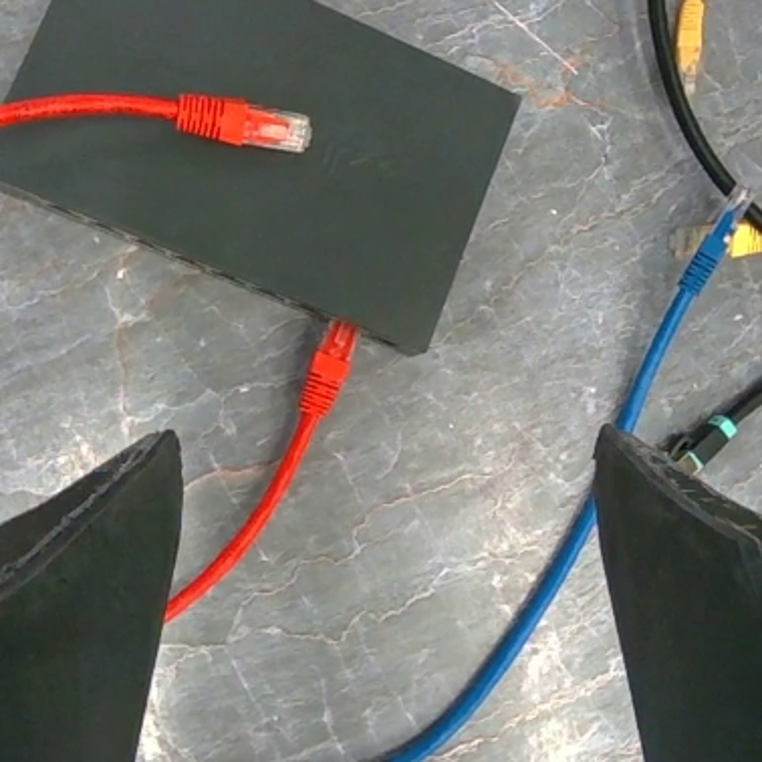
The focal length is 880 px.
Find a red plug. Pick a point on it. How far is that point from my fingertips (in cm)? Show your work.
Where the fingertips would meet: pixel (389, 450), depth ≈ 14.9 cm
Red plug: pixel (218, 117), depth ≈ 27.9 cm
Ahead = object depth - fingertip depth = 27.9 - 14.9 = 13.0 cm
Right of the fingertips ≈ -5.6 cm
Down from the fingertips ≈ -9.0 cm
Total distance = √(ahead² + right² + down²) = √(13.0² + (-5.6)² + (-9.0)²) = 16.8 cm
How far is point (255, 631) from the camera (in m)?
0.307
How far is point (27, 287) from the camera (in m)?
0.299
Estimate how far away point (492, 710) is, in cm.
32.1
